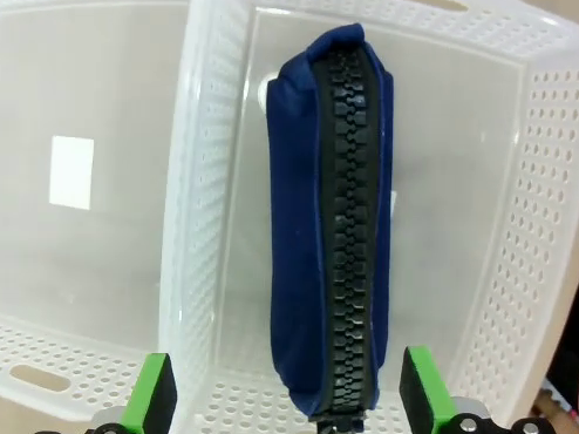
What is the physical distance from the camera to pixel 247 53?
0.850ft

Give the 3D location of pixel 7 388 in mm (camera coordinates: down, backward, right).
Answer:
(119, -237, -200)

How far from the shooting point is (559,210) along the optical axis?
21.0 cm

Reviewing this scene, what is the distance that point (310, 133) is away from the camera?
0.677 ft

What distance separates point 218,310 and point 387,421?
146 millimetres

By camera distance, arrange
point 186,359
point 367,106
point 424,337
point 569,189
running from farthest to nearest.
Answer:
point 424,337
point 186,359
point 569,189
point 367,106

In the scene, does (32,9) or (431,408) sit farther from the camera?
(32,9)

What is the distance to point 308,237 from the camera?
0.746 feet

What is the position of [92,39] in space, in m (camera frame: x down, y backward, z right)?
(-0.125, -0.258, -0.136)

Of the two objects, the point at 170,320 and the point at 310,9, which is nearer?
the point at 170,320

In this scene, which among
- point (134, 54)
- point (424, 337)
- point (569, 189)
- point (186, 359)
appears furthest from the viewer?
point (424, 337)

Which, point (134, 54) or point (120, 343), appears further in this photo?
point (120, 343)

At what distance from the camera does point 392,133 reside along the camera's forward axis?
25.6 cm

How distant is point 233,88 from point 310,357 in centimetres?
16.4

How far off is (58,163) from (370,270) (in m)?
0.232

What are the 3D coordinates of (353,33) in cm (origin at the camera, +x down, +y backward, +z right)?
(-8.5, -18.3, 3.0)

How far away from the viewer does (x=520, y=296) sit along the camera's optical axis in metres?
0.235

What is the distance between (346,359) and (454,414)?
0.316 ft

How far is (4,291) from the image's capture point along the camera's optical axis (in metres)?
0.301

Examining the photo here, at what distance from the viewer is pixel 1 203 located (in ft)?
0.934

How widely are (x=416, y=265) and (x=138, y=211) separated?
194 millimetres

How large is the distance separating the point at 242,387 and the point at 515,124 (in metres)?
0.267

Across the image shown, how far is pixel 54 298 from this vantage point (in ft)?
0.980
